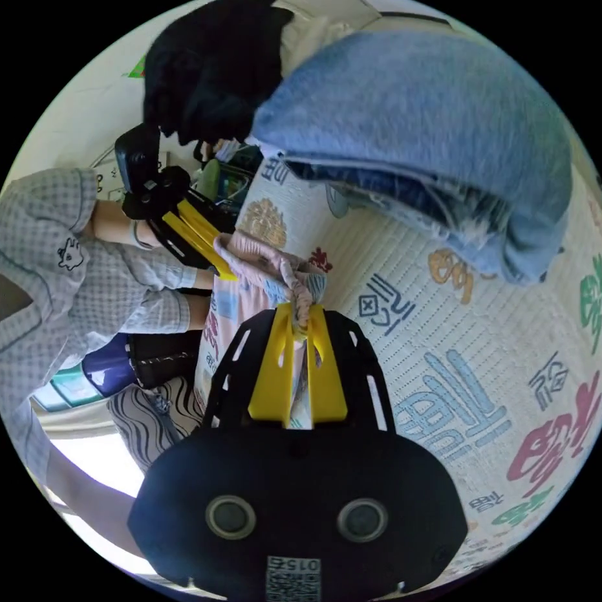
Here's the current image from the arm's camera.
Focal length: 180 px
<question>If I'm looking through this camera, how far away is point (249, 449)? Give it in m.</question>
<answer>The camera is 0.042 m from point (249, 449).</answer>
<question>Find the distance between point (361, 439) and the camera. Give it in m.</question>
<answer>It's 0.045 m away.</answer>
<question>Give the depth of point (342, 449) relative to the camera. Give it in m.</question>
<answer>Roughly 0.042 m from the viewpoint.</answer>
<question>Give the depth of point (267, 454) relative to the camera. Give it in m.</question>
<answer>Somewhere near 0.041 m.</answer>
